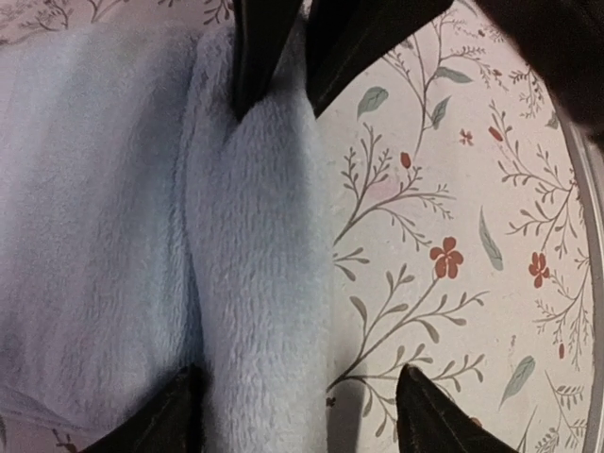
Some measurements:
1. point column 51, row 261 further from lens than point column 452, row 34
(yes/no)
no
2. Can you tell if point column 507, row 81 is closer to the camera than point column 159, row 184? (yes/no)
no
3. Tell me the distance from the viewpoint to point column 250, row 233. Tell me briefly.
I'd say 9 cm.
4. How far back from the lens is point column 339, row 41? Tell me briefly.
9 cm or so.
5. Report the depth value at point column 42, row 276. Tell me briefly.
Approximately 9 cm.
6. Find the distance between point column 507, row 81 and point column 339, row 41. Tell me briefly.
Close to 17 cm.
